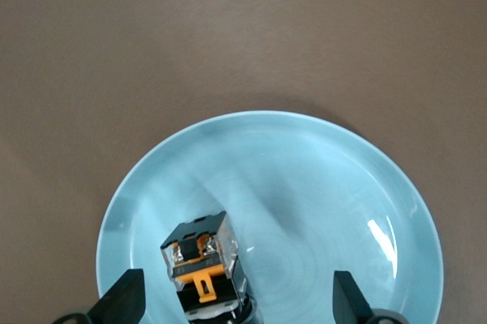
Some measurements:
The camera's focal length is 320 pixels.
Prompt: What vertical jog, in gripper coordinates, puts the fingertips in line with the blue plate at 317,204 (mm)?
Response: up by 40

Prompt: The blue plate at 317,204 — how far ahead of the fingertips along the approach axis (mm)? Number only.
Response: 18

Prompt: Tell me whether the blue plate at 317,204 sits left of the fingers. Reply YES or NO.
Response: NO

